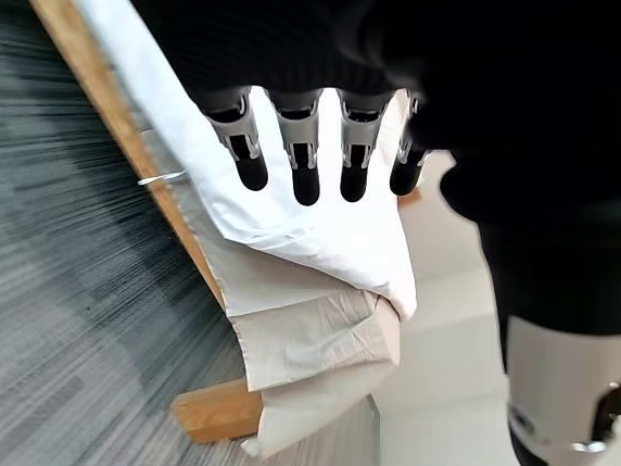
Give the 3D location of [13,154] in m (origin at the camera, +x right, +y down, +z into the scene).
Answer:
(-0.560, -0.146, 0.679)

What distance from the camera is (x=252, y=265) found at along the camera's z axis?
612mm

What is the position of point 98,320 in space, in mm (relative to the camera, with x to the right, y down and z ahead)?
(-430, 180, 702)

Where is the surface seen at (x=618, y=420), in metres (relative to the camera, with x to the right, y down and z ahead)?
(0.056, 0.034, 0.057)

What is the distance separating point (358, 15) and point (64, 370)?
76.6 centimetres

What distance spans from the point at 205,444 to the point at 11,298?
1.765 feet

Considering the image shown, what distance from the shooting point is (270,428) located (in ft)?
2.24

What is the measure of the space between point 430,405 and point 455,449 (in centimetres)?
28.7

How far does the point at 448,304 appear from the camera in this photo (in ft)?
6.01

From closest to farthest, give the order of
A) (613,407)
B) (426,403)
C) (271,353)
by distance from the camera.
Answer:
(613,407) → (271,353) → (426,403)

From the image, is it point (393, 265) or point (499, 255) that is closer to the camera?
point (499, 255)

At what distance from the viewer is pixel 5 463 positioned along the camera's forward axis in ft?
1.62

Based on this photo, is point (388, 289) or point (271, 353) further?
point (271, 353)

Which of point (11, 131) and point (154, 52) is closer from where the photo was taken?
point (154, 52)

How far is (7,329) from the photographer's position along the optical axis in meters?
0.56

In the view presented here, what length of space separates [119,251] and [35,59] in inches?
17.98

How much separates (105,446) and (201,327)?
0.36 m

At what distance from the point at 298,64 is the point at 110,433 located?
79.8 cm

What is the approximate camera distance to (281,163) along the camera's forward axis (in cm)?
51.2

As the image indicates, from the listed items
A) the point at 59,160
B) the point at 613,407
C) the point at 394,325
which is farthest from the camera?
the point at 59,160

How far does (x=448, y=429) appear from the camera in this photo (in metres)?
1.75

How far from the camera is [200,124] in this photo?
0.50 metres

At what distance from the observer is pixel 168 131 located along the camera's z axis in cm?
51.2
